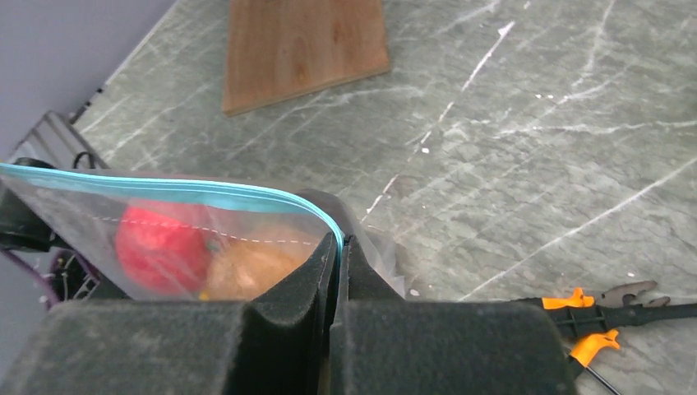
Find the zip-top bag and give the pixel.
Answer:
(73, 210)

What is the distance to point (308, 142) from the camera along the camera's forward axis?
415 mm

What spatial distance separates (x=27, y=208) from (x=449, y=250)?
1.337 ft

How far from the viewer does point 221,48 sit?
1.701 feet

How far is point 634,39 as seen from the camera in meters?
0.338

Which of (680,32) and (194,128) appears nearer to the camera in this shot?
(680,32)

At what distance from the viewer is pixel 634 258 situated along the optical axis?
28.0cm

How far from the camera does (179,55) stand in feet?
1.788

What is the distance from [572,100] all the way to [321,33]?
29.7cm

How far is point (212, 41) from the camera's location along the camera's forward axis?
0.531 metres

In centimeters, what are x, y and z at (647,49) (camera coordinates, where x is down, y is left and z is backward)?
(-13.7, -27.5, -33.1)

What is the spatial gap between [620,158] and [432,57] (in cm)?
21.2

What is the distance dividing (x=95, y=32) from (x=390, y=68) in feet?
1.667

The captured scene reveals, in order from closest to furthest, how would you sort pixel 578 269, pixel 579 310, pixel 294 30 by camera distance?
pixel 579 310 → pixel 578 269 → pixel 294 30

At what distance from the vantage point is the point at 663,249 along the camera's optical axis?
27.6cm

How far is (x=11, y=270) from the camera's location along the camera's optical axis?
49.5 cm

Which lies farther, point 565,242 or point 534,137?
point 534,137

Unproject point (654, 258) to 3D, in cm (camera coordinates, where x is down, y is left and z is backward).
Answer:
(4.9, -23.5, -27.6)
